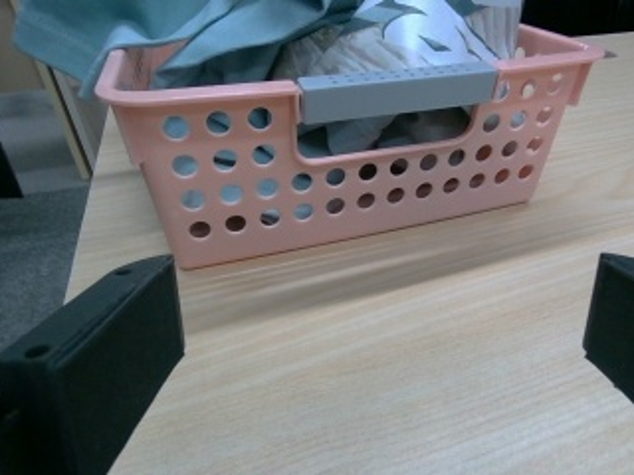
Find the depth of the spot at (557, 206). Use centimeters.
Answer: 23.0
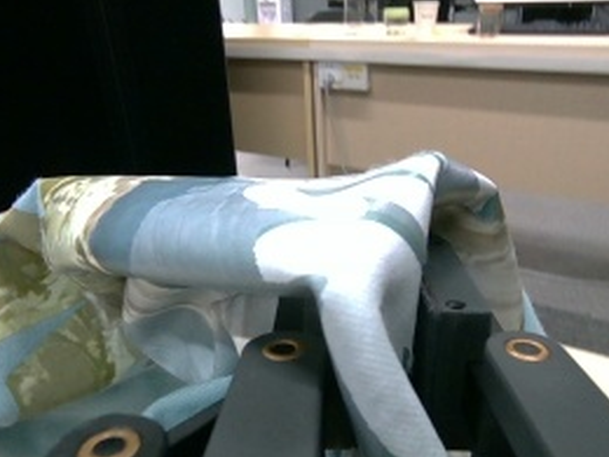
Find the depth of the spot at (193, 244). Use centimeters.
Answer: 8.2
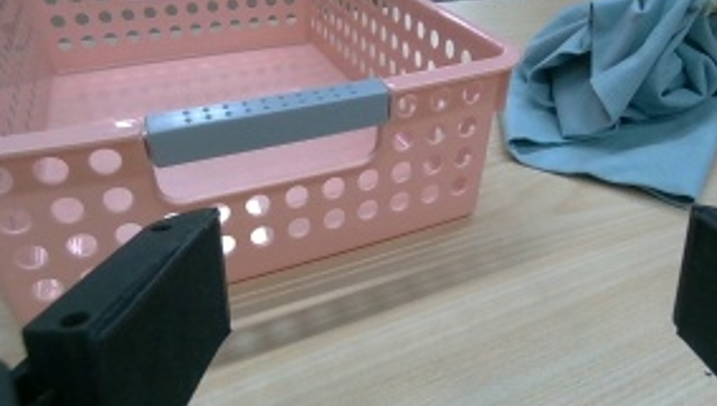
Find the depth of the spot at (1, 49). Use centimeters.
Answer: 29.2
